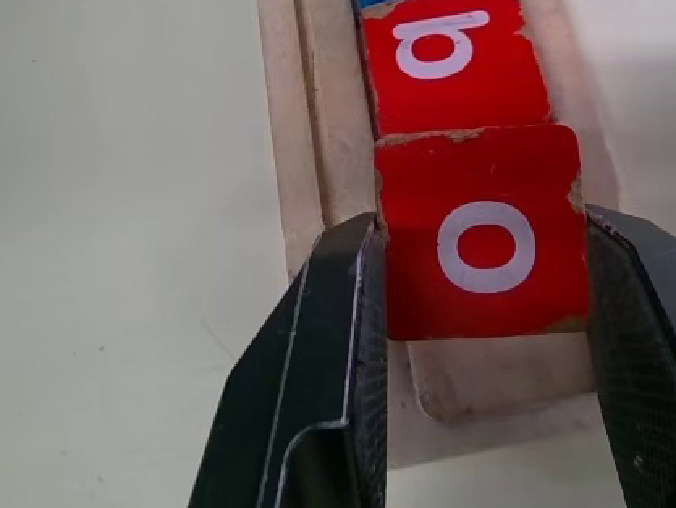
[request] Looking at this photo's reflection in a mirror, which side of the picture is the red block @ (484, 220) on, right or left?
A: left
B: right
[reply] A
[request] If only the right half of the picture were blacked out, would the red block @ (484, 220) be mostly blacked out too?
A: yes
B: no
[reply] A
